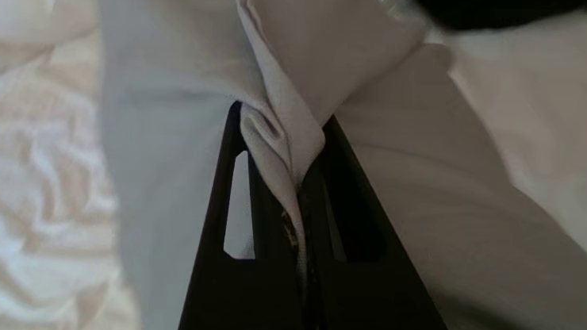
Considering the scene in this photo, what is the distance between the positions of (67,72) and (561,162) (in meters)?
0.887

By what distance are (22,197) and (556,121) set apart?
2.659 ft

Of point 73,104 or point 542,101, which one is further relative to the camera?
point 73,104

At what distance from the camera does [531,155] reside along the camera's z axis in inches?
23.35

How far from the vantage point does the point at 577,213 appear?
0.545 meters

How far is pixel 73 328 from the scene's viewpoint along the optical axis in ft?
2.177

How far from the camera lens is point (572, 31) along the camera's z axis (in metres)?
0.661

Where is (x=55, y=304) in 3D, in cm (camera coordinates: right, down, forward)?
(-33.5, 19.5, 69.4)

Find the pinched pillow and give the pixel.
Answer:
(166, 37)

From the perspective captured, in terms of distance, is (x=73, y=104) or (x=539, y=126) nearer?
(x=539, y=126)

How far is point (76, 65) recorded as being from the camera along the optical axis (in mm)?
1003

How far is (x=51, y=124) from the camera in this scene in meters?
0.924

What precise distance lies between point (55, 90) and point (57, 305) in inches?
18.67

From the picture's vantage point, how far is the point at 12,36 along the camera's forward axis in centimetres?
103.3

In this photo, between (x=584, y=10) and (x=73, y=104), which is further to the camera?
(x=73, y=104)

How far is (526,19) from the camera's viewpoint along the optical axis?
26.83 inches

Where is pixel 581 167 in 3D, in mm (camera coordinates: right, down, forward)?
(303, 2, 567)

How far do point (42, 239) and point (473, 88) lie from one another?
66.5 centimetres
